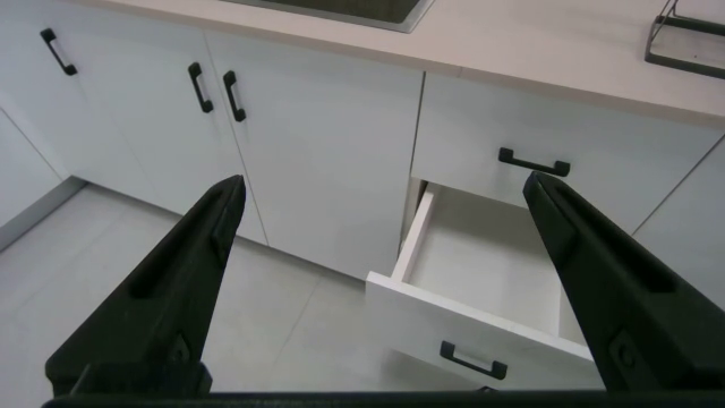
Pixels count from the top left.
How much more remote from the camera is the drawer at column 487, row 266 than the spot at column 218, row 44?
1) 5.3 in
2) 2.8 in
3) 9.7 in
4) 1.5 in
1) 5.3 in
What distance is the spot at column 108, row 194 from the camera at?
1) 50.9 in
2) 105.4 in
1) 50.9 in
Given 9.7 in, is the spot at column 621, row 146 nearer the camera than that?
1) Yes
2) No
2) No
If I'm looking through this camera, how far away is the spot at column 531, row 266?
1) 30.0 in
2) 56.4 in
1) 30.0 in
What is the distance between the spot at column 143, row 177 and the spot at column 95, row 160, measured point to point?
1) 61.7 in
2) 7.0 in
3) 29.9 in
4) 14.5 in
2) 7.0 in
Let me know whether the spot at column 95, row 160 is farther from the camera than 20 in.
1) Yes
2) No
1) Yes
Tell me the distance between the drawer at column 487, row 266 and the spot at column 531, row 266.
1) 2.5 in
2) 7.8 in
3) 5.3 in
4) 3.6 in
4) 3.6 in
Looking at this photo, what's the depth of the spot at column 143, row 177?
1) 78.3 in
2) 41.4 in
2) 41.4 in
